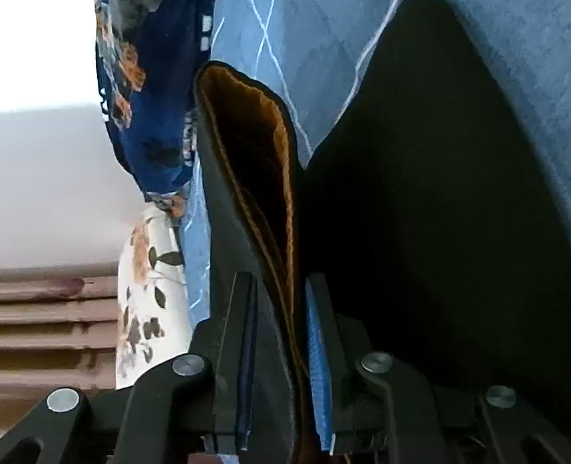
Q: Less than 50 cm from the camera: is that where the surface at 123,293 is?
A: no
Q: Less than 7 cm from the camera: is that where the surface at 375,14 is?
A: no
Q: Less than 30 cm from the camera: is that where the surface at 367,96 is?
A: yes
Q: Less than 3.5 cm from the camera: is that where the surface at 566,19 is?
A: no
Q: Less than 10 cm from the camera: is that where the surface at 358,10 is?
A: no
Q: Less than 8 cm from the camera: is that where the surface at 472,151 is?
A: no
